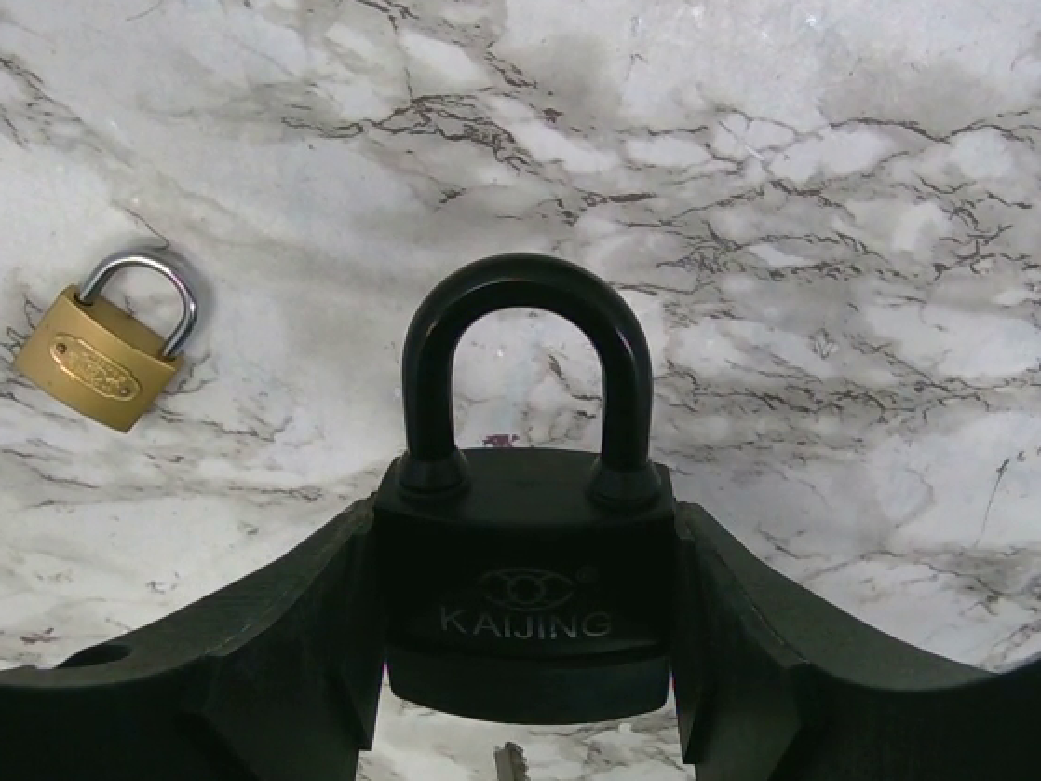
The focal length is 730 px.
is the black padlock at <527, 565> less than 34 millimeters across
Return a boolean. False
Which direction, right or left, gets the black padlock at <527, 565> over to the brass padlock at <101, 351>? left
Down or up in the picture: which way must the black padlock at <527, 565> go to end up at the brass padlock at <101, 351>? up
